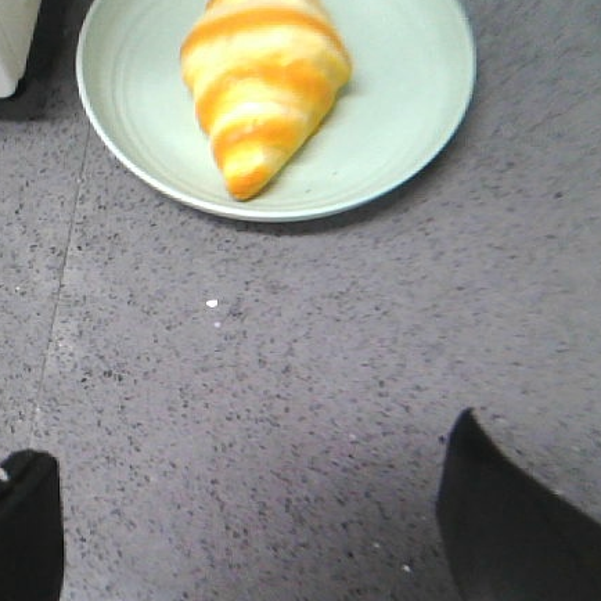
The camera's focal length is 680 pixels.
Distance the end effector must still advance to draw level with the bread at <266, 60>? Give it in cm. 23
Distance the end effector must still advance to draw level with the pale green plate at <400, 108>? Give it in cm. 26
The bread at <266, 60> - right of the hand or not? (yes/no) yes
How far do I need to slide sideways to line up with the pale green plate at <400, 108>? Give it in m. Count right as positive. +0.08
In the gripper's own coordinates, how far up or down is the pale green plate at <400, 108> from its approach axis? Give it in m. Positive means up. +0.04
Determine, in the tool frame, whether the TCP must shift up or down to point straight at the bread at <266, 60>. up
